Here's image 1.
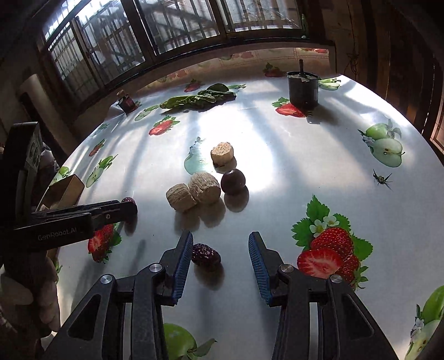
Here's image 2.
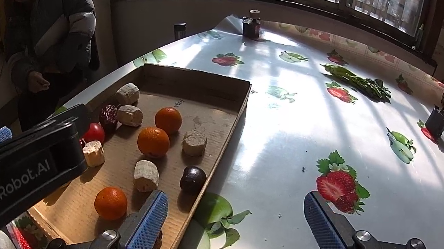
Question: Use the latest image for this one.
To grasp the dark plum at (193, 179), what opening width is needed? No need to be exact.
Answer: 21mm.

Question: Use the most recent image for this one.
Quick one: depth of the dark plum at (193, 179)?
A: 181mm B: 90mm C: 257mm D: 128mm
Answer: A

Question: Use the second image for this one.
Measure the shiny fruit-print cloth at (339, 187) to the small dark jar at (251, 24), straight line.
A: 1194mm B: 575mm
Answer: B

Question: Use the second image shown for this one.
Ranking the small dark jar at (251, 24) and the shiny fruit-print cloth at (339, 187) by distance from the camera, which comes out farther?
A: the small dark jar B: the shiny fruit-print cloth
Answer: A

